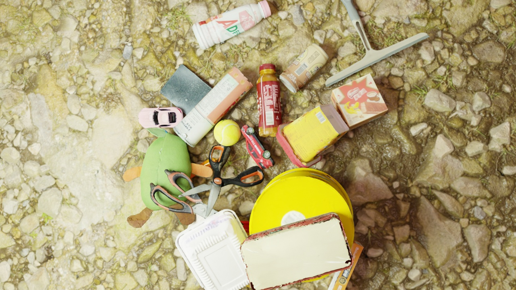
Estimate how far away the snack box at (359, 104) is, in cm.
85.6
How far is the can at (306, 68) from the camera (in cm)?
89.2
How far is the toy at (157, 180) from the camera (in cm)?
88.0
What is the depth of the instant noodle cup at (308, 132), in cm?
83.1
